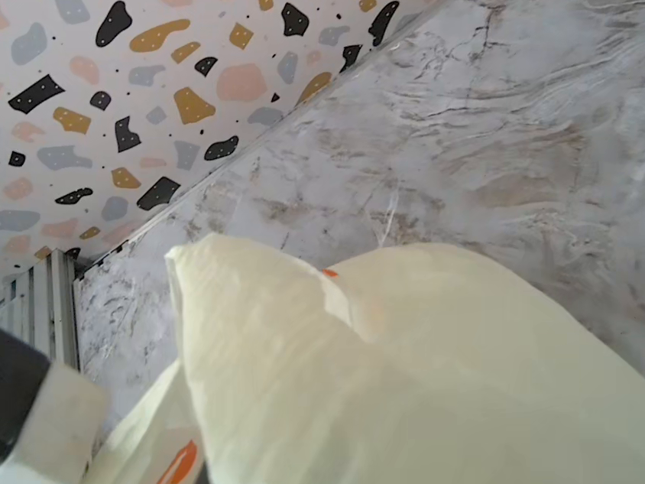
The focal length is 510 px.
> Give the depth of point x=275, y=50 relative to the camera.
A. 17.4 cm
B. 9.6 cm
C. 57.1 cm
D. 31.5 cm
C
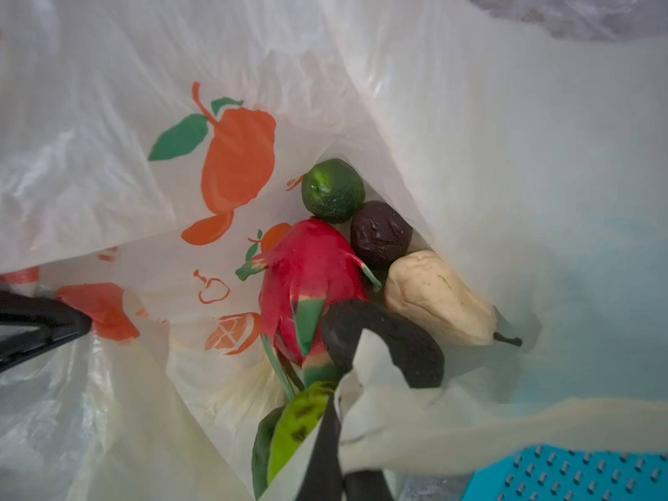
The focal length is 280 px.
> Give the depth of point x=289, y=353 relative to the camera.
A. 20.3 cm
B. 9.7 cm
A
